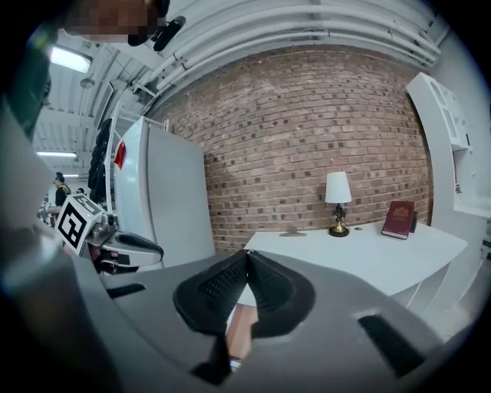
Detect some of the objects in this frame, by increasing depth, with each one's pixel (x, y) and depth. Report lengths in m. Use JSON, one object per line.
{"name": "white refrigerator", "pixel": [160, 188], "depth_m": 0.536}
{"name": "white table lamp", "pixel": [337, 192], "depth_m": 0.547}

